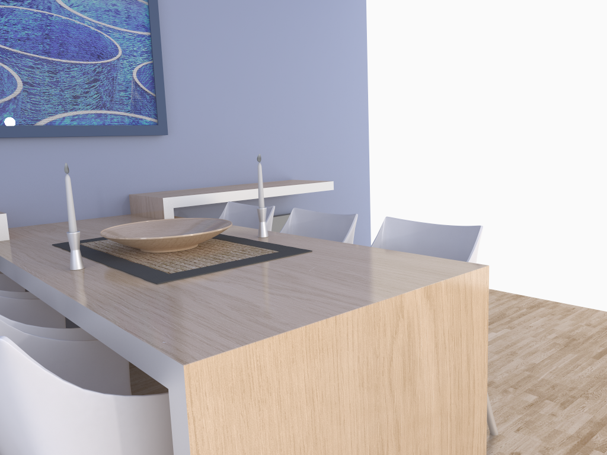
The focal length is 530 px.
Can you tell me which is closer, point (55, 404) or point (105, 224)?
point (55, 404)

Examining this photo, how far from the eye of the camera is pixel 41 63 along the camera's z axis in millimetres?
2781

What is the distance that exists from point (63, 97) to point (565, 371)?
2.92 m

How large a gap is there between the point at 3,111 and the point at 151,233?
122 cm

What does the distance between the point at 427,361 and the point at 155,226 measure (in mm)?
1304

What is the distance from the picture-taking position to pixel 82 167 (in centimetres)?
303

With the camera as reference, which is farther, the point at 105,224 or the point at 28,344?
the point at 105,224

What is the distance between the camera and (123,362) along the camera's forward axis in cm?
146

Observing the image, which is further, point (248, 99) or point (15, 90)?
point (248, 99)

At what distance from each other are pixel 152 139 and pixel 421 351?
245 centimetres

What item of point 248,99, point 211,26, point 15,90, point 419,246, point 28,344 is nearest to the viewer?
point 28,344

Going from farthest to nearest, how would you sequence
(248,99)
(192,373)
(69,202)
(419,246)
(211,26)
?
(248,99) → (211,26) → (419,246) → (69,202) → (192,373)

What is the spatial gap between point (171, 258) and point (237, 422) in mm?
930

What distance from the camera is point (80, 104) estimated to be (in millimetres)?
2927

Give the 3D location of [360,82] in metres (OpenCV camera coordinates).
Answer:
(0.48, -1.22, 4.44)

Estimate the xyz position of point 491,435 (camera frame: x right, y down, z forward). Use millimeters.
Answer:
(696, 773, 1951)

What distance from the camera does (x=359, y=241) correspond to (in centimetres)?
462

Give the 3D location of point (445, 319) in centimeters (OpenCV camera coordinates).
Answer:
(39, 25, 143)

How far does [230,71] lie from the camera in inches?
142

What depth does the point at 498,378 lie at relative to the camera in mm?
2413

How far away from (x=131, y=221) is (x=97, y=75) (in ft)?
2.84

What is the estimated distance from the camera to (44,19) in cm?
277

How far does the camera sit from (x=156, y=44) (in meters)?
3.18
